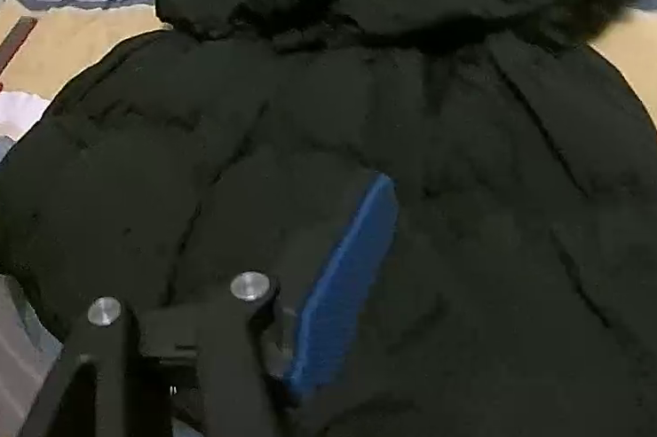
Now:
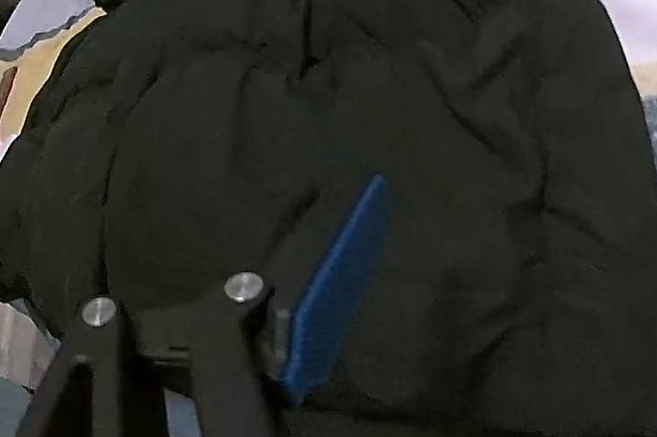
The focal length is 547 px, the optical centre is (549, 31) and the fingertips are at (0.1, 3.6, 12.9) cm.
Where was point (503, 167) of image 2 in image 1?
[615, 341]
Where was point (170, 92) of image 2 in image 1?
[266, 173]
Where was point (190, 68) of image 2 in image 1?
[291, 157]
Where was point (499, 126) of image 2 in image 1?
[616, 312]
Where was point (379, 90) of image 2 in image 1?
[508, 251]
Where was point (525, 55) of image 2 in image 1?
[640, 258]
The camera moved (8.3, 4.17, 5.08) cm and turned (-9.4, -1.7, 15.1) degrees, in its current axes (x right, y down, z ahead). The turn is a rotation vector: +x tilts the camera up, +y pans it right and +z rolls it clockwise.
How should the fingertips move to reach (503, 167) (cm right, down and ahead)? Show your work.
Match in image 1: (615, 341)
Lens distortion: too large to triangulate
Depth ≈ 18.9 cm
Right of the camera ≈ -1.6 cm
Down from the camera ≈ 4.9 cm
From the fingertips = (right, down, depth) − fingertips = (-1.6, 4.9, 18.9) − (0.1, 3.6, 12.9) = (-1.7, 1.3, 6.0) cm
Would closing now pinch that exact spot? no
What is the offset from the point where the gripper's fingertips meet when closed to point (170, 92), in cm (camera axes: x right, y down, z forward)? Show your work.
Match in image 1: (266, 173)
Lens distortion: too large to triangulate
Depth ≈ 25.0 cm
Right of the camera ≈ -21.2 cm
Down from the camera ≈ 3.4 cm
From the fingertips = (right, down, depth) − fingertips = (-21.2, 3.4, 25.0) − (0.1, 3.6, 12.9) = (-21.3, -0.2, 12.1) cm
Would closing now pinch that exact spot? no
